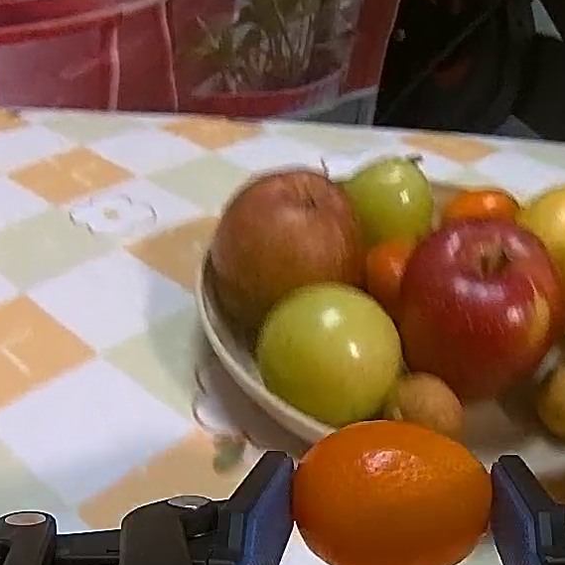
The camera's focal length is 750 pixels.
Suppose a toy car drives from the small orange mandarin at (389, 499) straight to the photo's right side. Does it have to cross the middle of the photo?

no

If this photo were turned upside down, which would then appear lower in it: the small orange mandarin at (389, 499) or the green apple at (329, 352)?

the green apple

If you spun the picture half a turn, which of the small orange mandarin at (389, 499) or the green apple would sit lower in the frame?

the green apple

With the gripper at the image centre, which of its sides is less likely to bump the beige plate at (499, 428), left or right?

left

